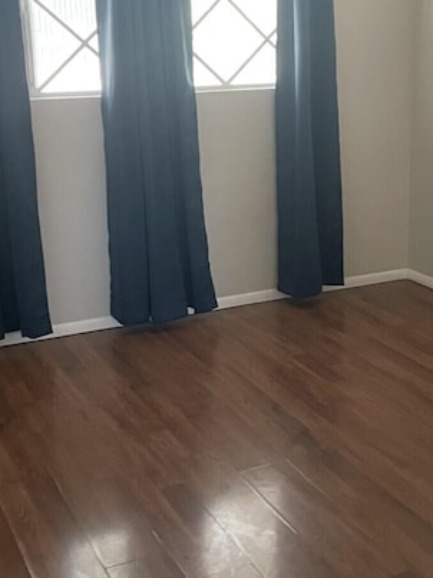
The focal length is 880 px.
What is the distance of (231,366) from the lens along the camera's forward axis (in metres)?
3.85

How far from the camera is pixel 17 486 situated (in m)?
2.91

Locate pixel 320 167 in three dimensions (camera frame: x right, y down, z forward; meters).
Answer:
(0.55, -0.65, 4.60)

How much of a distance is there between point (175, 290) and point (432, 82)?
5.87 ft

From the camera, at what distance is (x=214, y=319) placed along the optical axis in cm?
448

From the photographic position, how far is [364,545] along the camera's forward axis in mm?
2468

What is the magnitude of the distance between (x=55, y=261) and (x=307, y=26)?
5.60 ft

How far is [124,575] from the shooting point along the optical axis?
2.40 m

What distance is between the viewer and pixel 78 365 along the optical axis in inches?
156

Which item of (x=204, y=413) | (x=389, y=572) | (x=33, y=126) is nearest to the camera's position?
(x=389, y=572)

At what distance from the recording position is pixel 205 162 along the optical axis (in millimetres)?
4428

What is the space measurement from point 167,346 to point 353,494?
1.58 metres

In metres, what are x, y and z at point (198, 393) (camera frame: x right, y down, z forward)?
(-0.07, 0.42, 3.58)

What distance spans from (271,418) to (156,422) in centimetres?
43

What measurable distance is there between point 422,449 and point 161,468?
0.90m

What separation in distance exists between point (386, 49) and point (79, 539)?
321cm

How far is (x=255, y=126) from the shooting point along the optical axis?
4.50m

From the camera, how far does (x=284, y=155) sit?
4502 millimetres

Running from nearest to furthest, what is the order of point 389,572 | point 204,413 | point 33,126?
point 389,572 < point 204,413 < point 33,126

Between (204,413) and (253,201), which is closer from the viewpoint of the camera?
(204,413)

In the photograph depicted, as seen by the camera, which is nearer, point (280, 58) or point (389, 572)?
point (389, 572)

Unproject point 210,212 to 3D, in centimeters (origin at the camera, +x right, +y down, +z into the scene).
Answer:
(-3, -39, 450)

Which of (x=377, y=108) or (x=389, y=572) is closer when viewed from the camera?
(x=389, y=572)
